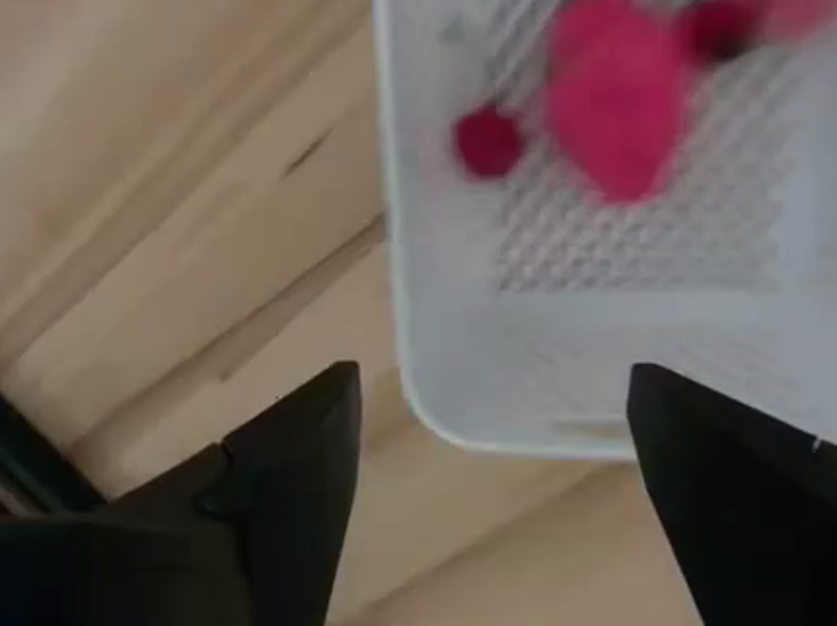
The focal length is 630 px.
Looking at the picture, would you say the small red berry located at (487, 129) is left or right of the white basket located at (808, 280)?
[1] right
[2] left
2
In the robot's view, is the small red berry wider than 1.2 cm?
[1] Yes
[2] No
1
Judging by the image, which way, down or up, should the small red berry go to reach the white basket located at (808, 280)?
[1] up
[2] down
2
